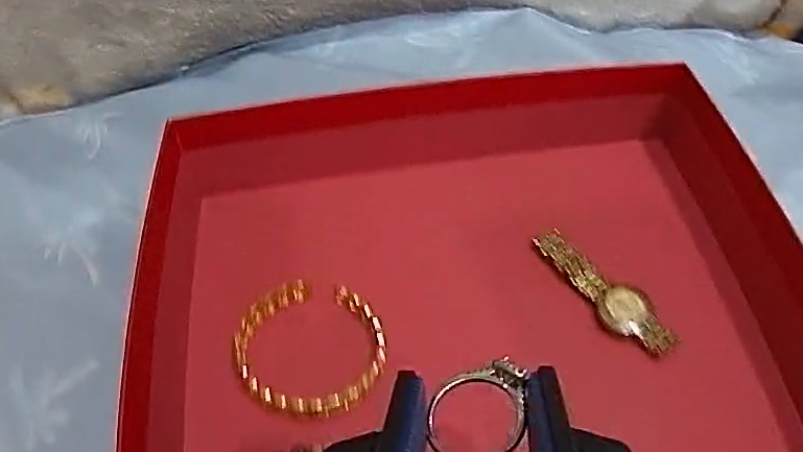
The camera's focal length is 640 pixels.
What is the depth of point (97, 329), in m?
0.249
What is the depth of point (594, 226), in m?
0.285
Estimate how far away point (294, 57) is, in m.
0.377
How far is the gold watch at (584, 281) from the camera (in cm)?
26.9
